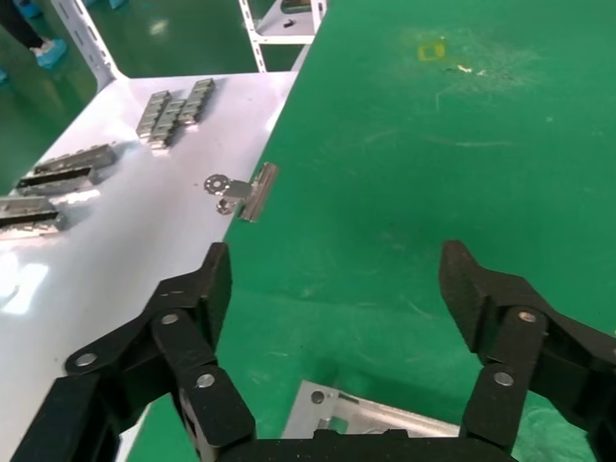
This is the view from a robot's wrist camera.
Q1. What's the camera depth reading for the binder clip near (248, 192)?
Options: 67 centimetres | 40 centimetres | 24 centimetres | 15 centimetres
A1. 40 centimetres

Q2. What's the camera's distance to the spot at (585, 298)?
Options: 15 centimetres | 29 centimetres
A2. 29 centimetres

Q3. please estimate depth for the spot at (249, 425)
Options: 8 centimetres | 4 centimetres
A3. 8 centimetres

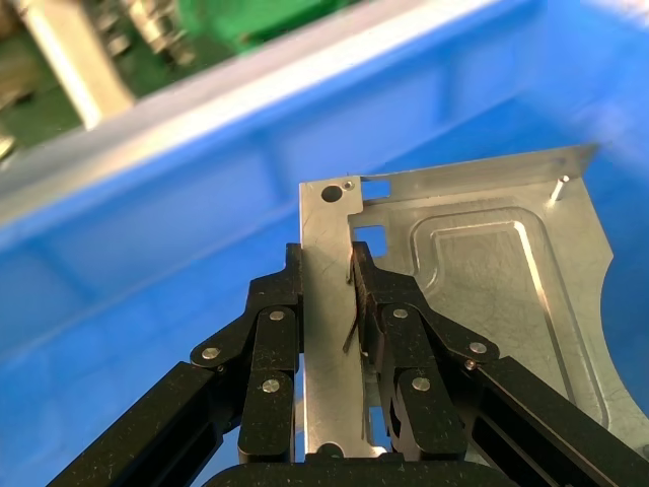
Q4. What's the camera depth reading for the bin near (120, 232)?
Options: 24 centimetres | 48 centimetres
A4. 24 centimetres

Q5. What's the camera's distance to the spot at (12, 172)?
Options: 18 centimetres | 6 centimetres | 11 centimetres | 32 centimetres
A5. 32 centimetres

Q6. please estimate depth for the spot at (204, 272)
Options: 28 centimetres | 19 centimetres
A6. 28 centimetres

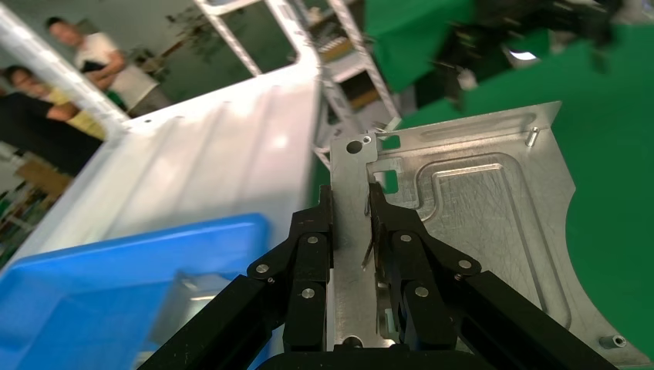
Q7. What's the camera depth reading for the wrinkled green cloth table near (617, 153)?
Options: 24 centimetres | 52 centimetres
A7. 52 centimetres

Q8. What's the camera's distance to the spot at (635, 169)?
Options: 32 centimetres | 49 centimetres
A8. 49 centimetres

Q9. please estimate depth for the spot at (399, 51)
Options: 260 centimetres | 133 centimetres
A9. 133 centimetres

